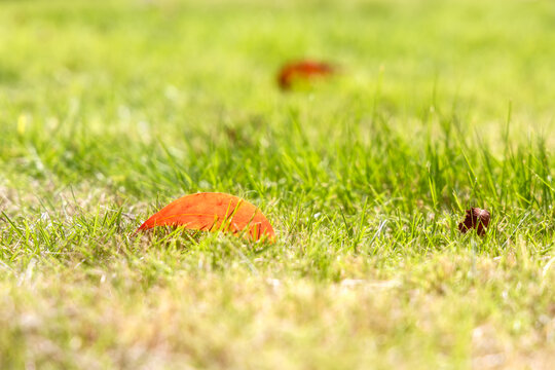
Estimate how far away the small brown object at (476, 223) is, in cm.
164.5
